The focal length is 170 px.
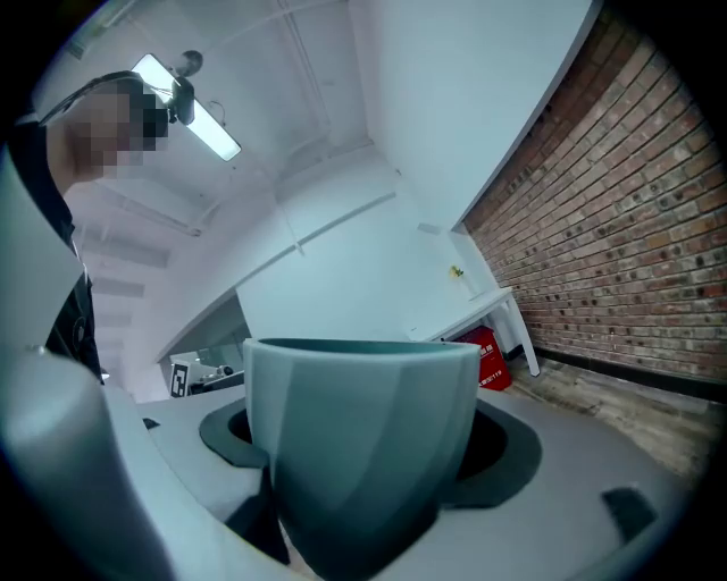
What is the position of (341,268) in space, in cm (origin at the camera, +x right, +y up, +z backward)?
(-23.7, 26.0, -176.1)

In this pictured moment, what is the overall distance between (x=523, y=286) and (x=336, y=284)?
1.675 metres

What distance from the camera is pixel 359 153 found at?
1825mm

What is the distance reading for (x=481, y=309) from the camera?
1.009 metres

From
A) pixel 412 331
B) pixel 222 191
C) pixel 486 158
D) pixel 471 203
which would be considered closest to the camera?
pixel 486 158

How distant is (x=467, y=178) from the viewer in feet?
3.023

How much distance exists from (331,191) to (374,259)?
994 mm

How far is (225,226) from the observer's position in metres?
2.020

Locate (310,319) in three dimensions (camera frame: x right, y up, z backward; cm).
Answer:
(-56.3, -27.6, -175.1)

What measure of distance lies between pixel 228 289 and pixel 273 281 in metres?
0.726

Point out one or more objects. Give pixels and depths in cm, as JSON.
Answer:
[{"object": "cup", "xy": [361, 437], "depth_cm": 5.1}]

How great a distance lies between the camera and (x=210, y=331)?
2.353 meters

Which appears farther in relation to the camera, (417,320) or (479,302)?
(417,320)

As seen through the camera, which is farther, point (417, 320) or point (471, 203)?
point (417, 320)

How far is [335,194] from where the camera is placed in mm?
1815

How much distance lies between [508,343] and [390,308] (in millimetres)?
1232

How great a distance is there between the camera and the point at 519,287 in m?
1.100

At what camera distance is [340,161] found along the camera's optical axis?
1.851 metres
